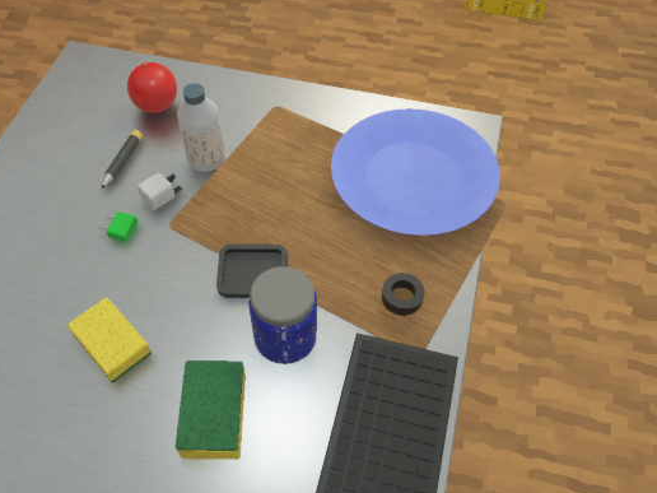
Prompt: Figure out whether the bottle at [200, 130] or the spot at pixel [353, 84] is nearer the camera.
Response: The bottle at [200, 130] is closer to the camera.

Prompt: Figure out whether the marker at [121, 157] or the sponge at [110, 339] is nearer the camera.
Response: The sponge is closer to the camera.

Prompt: Figure out whether the spot at pixel [213, 22] or the spot at pixel [400, 117] is nearer the camera.
Response: The spot at pixel [400, 117] is closer to the camera.

Prompt: Figure out whether the spot at pixel [550, 395] or the spot at pixel [459, 215] is nearer the camera.
Response: The spot at pixel [459, 215] is closer to the camera.

Prompt: Figure out whether the spot at pixel [474, 161] or the spot at pixel [515, 377] is nearer the camera.
Response: The spot at pixel [474, 161] is closer to the camera.

Prompt: What's the depth of the plug at [158, 190] in this frame? In cm, please. No need to be exact.
Response: About 94 centimeters.

